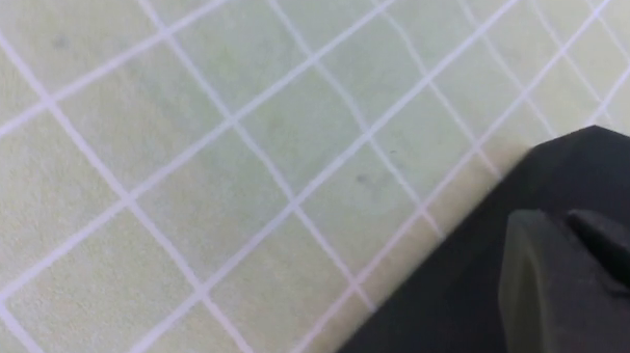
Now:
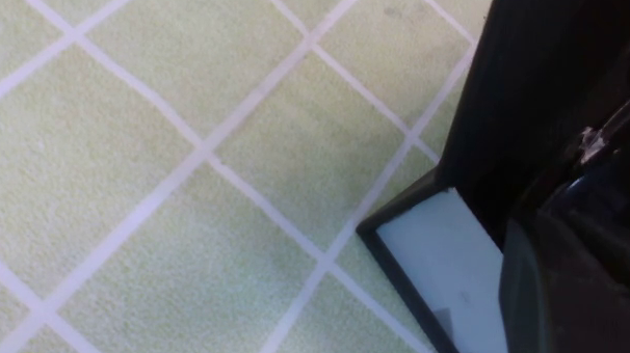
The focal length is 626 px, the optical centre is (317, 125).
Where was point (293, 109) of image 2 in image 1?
[273, 260]
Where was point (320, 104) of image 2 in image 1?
[294, 256]
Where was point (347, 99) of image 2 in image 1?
[315, 252]
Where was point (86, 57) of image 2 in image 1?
[134, 216]
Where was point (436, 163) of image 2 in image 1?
[372, 308]
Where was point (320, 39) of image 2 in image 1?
[303, 202]
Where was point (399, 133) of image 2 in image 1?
[349, 282]
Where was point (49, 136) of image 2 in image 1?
[101, 278]
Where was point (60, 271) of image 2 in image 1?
out of view
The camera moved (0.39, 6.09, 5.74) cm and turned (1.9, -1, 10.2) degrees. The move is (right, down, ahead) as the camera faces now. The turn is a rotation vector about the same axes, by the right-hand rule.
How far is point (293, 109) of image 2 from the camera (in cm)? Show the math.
In image 1: (273, 260)
Lens distortion: small
With the camera's turn undone = (273, 260) rotated by (-1.9, 1, -10.2) degrees = (310, 286)
Parallax in y = 286 - 109 = 177 px
Pixels from centre = 286 - 125 = 161 px
Depth = (focal length * move down - pixels from centre * move ahead) / parallax = (626 * 6.09 - 161 * 5.74) / 177 = (3812.34 - 924.14) / 177 = 2888.2 / 177 = 16.3 cm
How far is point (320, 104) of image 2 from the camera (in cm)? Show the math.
In image 1: (294, 256)
Lens distortion: small
With the camera's turn undone = (294, 256) rotated by (-1.9, 1, -10.2) degrees = (330, 279)
Parallax in y = 279 - 104 = 175 px
Pixels from centre = 279 - 125 = 154 px
Depth = (focal length * move down - pixels from centre * move ahead) / parallax = (626 * 6.09 - 154 * 5.74) / 175 = (3812.34 - 883.96) / 175 = 2928.38 / 175 = 16.7 cm
